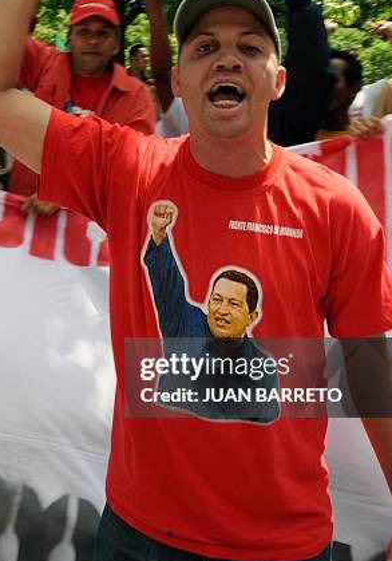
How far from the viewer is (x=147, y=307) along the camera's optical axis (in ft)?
5.72

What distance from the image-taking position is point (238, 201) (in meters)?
1.72

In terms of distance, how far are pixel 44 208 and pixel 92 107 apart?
0.70 meters

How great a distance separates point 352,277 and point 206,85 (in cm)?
51

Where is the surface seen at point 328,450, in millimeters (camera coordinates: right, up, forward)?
(421, -539, 2645)

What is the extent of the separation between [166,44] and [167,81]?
203 mm

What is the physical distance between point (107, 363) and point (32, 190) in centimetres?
102

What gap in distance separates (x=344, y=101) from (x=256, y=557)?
91.6 inches

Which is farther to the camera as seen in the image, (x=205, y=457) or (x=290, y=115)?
(x=290, y=115)

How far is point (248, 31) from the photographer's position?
1.79 meters

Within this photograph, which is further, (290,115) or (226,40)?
(290,115)

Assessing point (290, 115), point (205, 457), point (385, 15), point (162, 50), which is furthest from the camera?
point (385, 15)

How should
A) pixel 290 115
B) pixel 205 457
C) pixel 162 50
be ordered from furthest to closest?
pixel 162 50
pixel 290 115
pixel 205 457

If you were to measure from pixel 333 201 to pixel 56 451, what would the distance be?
53.3 inches

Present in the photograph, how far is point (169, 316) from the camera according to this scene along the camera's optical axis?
1.71 metres

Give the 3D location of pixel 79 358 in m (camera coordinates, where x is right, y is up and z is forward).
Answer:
(-0.39, -0.26, 2.76)

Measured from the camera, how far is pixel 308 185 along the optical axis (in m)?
1.77

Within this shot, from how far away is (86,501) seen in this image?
258 centimetres

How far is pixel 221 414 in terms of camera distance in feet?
5.61

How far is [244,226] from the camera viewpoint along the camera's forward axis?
66.5 inches

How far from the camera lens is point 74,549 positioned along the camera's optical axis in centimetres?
253

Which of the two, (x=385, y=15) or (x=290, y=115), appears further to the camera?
(x=385, y=15)

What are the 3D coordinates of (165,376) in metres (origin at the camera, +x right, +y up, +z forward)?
(-0.07, -0.20, 1.75)
